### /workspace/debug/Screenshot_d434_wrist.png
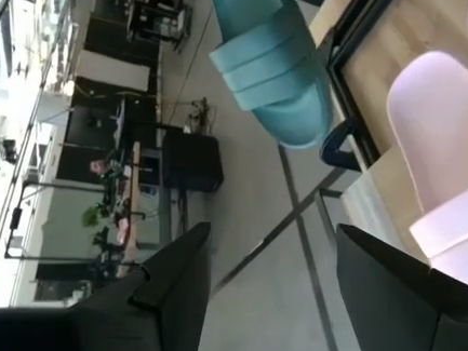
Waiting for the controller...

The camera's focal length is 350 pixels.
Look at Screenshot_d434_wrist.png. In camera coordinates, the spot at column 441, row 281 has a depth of 0.2 feet.
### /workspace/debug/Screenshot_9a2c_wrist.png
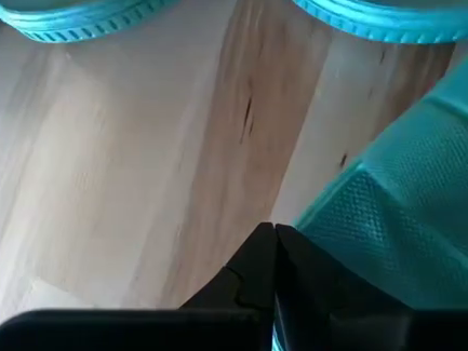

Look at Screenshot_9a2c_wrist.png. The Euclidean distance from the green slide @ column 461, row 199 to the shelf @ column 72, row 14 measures 0.5 feet.
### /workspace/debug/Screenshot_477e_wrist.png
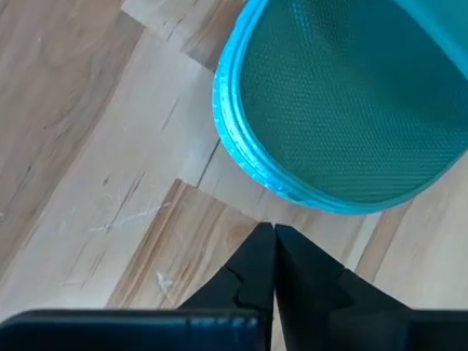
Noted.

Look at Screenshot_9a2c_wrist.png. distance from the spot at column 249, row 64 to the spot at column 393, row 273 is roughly 0.3 feet
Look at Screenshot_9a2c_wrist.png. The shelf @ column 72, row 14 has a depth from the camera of 0.5 feet.
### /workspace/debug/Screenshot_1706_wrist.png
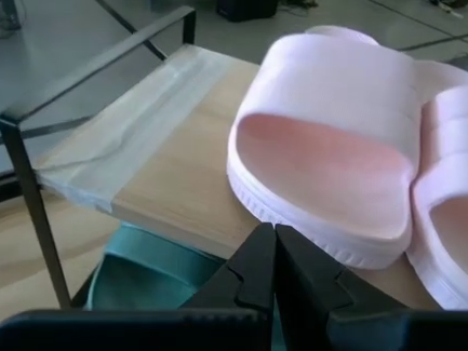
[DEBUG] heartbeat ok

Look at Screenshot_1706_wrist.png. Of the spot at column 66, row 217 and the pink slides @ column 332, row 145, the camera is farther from the spot at column 66, row 217.
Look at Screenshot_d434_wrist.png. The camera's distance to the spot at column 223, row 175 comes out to 12.5 feet.
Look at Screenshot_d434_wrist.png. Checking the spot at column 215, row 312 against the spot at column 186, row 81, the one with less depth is the spot at column 215, row 312.
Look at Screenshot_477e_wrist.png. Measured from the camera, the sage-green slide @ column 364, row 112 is 0.4 feet away.
